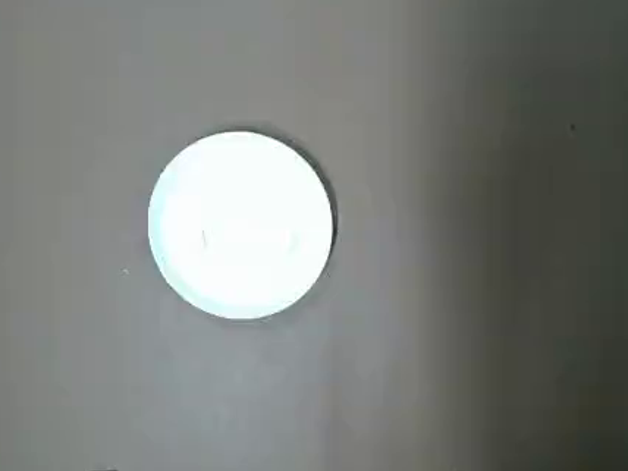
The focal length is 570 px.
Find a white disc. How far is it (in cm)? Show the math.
Position in the image: (241, 223)
Opposite edges: (148, 225), (333, 225)
Size in pixels = 333 - 148 = 185 px
Actual size ≈ 18.8 cm
Distance = focal length * actual size / size in pixels = 570 * 18.8 / 185 = 57.9 cm
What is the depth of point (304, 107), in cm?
55.9
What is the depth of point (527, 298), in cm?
57.9
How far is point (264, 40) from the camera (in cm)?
55.0
